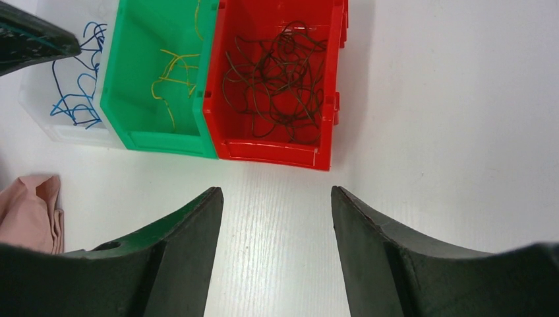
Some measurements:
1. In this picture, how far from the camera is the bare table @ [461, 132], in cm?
28.2cm
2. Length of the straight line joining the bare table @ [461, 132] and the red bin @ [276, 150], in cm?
18.5cm
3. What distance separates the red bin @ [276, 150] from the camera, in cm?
28.1cm
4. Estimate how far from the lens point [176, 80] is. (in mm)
364mm
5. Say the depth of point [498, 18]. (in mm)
286mm
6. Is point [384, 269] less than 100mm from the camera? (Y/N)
Y
